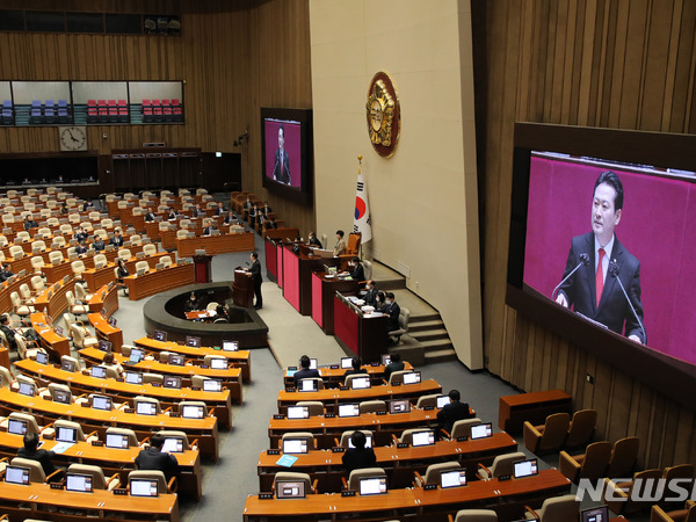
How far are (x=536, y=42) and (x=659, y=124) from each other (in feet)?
9.96

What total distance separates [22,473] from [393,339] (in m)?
7.31

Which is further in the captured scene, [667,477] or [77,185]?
[77,185]

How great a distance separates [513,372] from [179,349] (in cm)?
610

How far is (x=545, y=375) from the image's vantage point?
11300 millimetres

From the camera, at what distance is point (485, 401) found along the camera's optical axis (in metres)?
11.7

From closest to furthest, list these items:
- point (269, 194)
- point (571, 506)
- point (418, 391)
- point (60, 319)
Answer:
point (571, 506)
point (418, 391)
point (60, 319)
point (269, 194)

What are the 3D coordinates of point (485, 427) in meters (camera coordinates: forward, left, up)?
(8.96, -1.77, -2.14)

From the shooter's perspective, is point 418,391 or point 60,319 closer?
point 418,391

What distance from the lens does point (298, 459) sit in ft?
27.0

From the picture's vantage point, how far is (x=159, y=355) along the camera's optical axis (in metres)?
12.7

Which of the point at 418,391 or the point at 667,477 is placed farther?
the point at 418,391

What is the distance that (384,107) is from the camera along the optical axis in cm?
1544

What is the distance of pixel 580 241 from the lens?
983cm

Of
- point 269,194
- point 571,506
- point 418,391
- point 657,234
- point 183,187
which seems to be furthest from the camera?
point 183,187

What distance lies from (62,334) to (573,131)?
9.98 meters

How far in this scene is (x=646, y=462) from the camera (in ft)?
30.1

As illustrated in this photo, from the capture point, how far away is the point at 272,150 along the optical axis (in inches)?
934

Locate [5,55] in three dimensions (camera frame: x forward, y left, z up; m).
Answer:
(27.42, 13.70, 8.23)

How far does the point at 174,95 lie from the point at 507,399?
2403 cm

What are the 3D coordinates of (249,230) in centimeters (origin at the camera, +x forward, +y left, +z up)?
(2448, 347, 109)

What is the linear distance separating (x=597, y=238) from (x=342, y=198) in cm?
980

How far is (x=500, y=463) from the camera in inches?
306
